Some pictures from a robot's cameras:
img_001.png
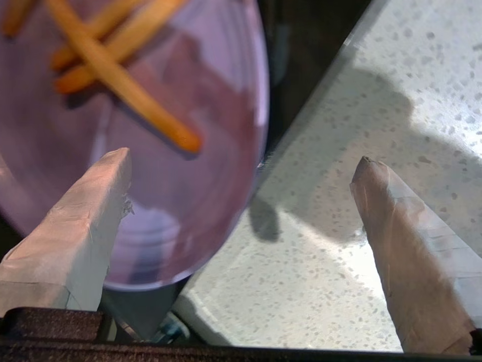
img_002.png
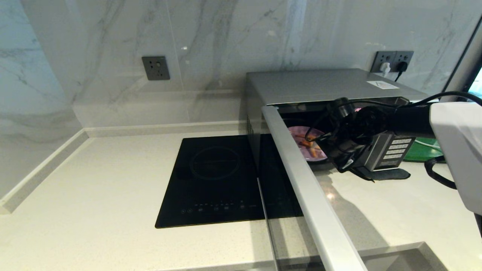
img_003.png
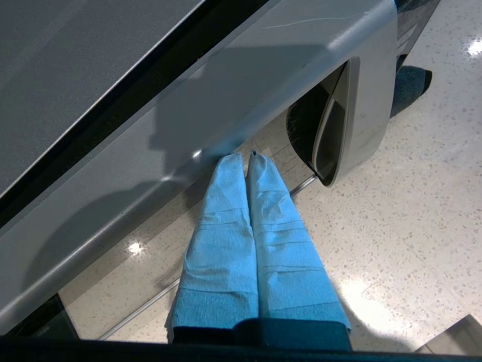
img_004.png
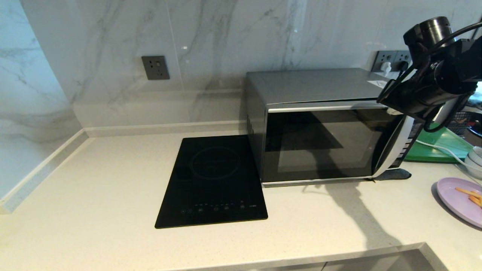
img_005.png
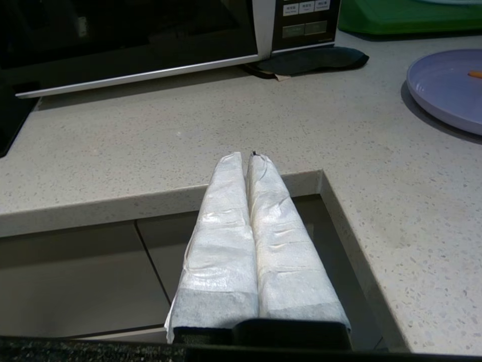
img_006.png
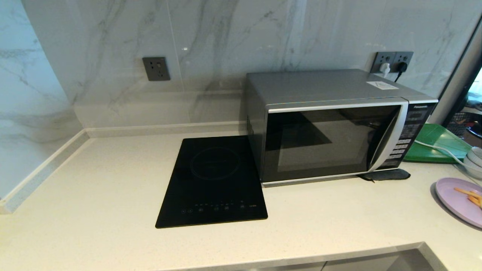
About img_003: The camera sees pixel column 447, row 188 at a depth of 35.4 cm.
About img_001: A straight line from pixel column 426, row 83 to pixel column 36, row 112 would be 20.7 cm long.
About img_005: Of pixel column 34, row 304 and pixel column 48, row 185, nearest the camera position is pixel column 48, row 185.
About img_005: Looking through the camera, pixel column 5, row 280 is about 42.4 cm away.
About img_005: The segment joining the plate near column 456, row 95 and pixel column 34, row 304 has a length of 66.4 cm.
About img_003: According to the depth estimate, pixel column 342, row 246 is 36.3 cm from the camera.
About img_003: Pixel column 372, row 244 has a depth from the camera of 35.9 cm.
